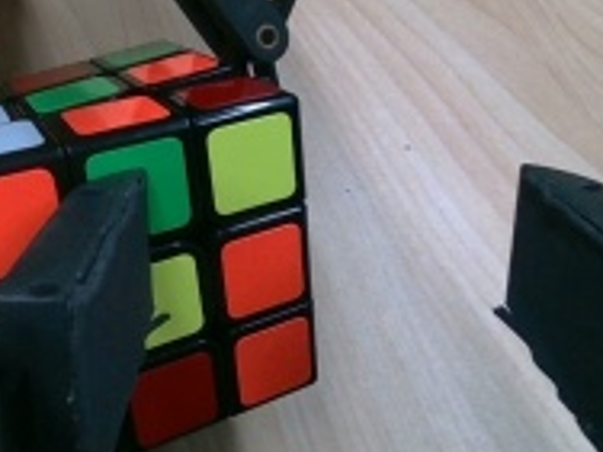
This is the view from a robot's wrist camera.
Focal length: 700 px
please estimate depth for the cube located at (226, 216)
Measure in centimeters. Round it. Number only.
10
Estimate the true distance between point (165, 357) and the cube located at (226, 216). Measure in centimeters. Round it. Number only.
3
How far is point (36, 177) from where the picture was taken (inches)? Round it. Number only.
3
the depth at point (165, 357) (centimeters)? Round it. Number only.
12
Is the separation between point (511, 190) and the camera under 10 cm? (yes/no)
no
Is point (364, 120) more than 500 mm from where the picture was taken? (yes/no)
no
